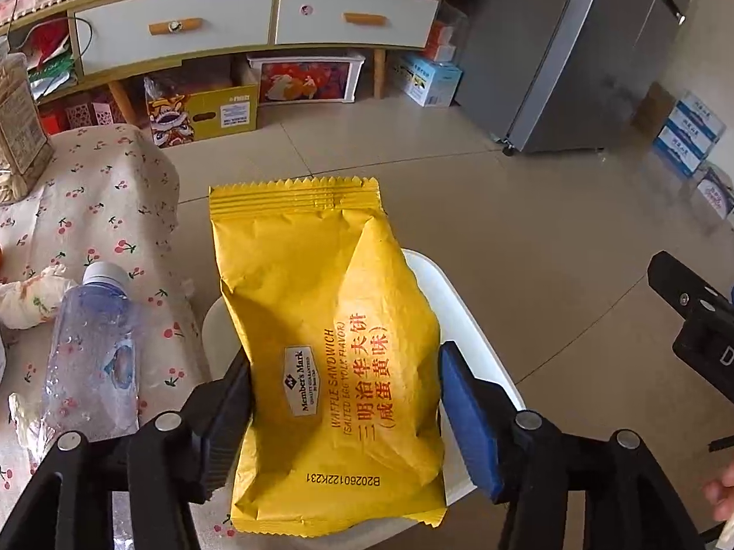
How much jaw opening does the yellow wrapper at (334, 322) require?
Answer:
about 57mm
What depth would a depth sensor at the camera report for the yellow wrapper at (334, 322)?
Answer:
about 111mm
